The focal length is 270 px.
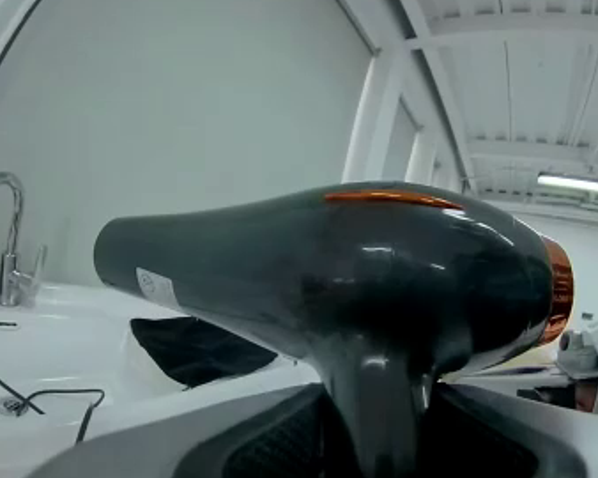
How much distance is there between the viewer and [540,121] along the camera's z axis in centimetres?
197.3

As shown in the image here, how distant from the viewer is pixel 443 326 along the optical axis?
78mm

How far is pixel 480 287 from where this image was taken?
0.075 metres

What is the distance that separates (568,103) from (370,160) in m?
2.162

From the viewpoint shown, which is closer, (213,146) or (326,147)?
(213,146)

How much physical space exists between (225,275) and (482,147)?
12.131 feet

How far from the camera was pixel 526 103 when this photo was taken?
1.867 m

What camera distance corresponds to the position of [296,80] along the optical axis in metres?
1.299

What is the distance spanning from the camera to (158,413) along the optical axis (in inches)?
12.40

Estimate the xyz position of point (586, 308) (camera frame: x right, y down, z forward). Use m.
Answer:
(4.252, 1.049, 2.468)

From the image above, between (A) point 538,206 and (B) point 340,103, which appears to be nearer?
(B) point 340,103

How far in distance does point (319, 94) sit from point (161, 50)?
0.869m

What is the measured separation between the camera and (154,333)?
22.50 inches

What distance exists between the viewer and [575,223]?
279.6cm

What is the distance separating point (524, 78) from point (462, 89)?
616 millimetres

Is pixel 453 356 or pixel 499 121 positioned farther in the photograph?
pixel 499 121

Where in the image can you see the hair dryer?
(342, 266)

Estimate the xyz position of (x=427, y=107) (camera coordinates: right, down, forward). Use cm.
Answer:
(116.5, -130.5, 223.7)
